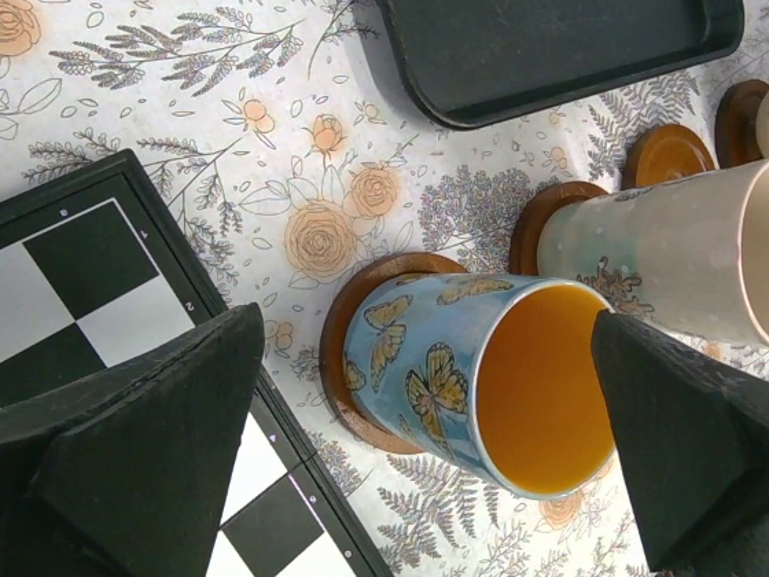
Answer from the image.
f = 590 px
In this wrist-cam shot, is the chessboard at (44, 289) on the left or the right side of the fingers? left
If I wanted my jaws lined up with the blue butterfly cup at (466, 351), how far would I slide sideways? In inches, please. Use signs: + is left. -0.5
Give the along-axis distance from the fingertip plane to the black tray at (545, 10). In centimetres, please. 29.7
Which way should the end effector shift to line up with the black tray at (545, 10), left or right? right
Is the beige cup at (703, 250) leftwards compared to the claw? no
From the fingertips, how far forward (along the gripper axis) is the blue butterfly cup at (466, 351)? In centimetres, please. 2.7
